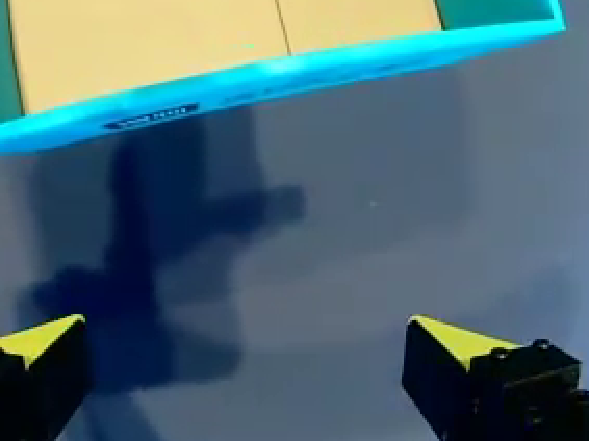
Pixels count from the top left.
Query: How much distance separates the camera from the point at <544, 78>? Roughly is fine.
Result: It's roughly 15 in from the lens.
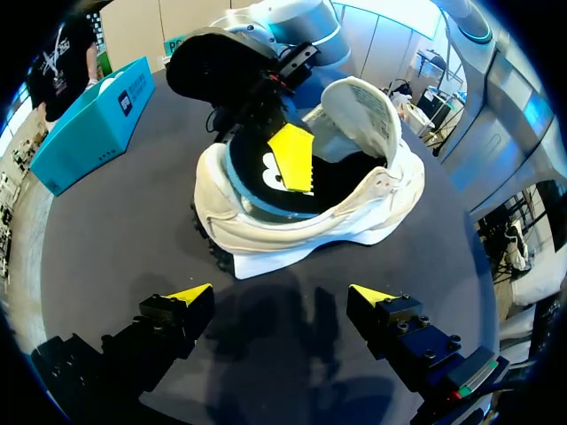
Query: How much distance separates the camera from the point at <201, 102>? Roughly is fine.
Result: It's roughly 13 in from the lens.
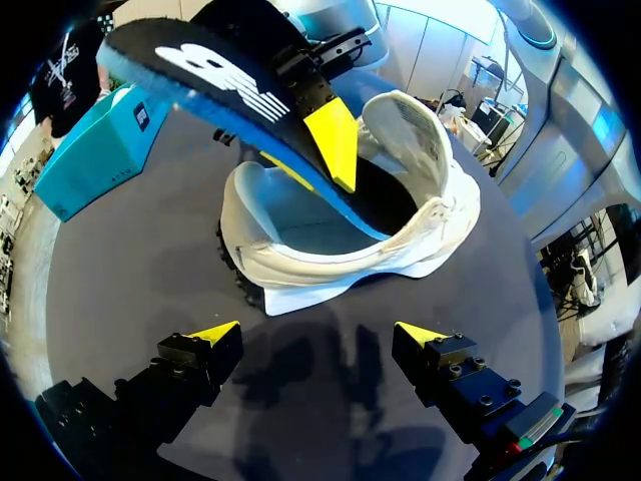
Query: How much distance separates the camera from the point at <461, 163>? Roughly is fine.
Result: It's roughly 12 in from the lens.
